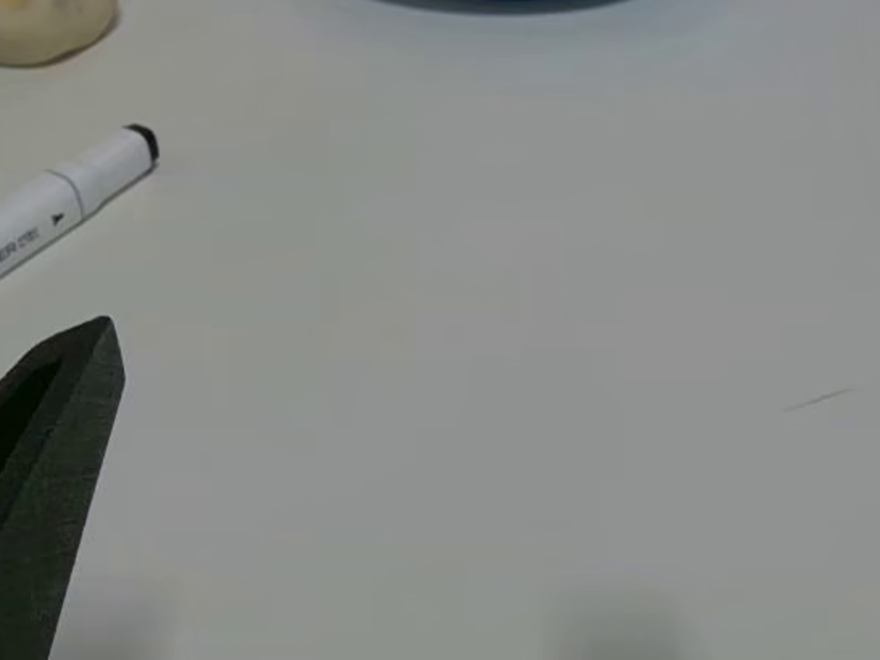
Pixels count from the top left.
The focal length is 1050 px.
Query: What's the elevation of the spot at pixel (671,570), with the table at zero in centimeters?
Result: Approx. 0.0 cm
